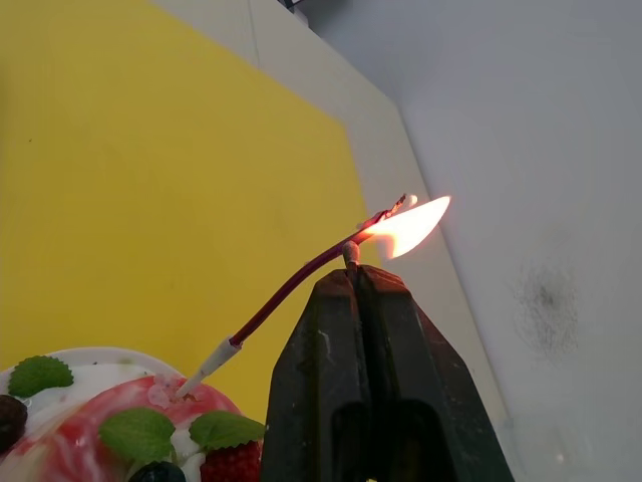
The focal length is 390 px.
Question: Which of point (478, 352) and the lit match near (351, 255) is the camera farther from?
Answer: point (478, 352)

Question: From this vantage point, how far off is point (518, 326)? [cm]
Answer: approximately 57.6 centimetres

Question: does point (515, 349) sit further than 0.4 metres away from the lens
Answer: yep

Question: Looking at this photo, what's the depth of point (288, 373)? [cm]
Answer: approximately 6.5 centimetres

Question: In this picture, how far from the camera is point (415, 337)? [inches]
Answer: approximately 2.7 inches

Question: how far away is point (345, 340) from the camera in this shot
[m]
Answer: approximately 0.068 metres

